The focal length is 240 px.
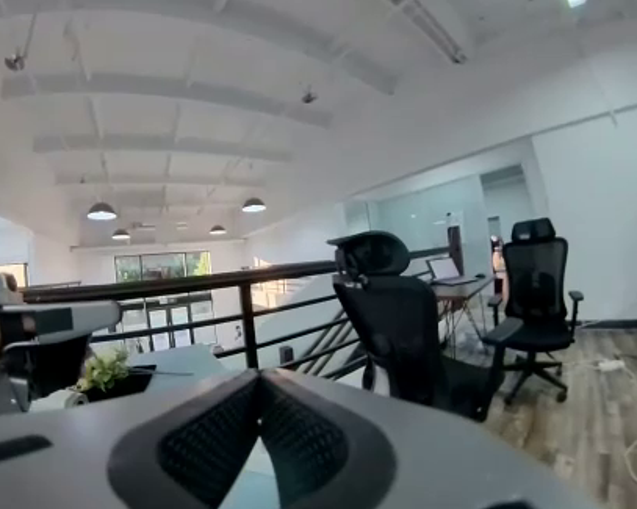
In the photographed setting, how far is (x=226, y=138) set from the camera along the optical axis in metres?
4.277

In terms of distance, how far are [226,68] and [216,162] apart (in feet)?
8.258

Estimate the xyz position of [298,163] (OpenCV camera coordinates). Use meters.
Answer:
(-0.434, -2.168, 5.430)

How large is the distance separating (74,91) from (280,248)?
5.385 meters

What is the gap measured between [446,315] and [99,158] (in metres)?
6.277

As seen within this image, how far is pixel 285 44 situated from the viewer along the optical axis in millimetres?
2177

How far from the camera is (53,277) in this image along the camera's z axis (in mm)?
3446

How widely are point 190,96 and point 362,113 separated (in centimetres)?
291.6

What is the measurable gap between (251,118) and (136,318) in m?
6.579

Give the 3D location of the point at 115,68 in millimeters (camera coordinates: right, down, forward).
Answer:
(-2438, -2430, 1796)

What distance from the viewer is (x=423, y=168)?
3366 mm

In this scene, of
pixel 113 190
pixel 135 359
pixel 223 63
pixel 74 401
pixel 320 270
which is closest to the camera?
pixel 74 401

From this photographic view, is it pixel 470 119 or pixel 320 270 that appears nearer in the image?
pixel 320 270

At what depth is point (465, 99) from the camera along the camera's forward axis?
269.6 centimetres

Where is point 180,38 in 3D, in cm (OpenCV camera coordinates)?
(-143.1, -251.6, 181.1)

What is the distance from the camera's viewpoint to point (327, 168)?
4795 millimetres

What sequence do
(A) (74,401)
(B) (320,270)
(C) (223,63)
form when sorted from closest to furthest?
(A) (74,401) < (B) (320,270) < (C) (223,63)

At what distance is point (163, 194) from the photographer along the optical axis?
17.046 ft

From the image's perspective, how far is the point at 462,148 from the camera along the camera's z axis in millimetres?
2909

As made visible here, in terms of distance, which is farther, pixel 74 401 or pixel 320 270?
pixel 320 270

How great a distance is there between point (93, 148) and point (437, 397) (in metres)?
5.365

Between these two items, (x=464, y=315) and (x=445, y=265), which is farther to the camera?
(x=464, y=315)

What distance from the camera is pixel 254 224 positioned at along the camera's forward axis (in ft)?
22.979
